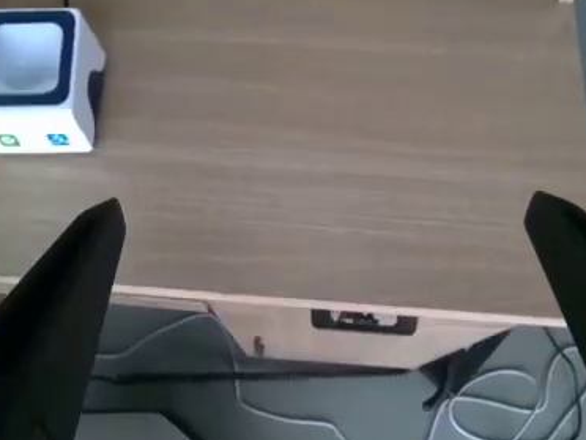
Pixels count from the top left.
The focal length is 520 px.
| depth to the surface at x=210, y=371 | 42.5in |
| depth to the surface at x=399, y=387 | 44.2in |
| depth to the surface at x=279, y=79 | 20.3in |
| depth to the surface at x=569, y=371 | 45.4in |
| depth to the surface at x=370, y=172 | 18.9in |
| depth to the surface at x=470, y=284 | 17.4in |
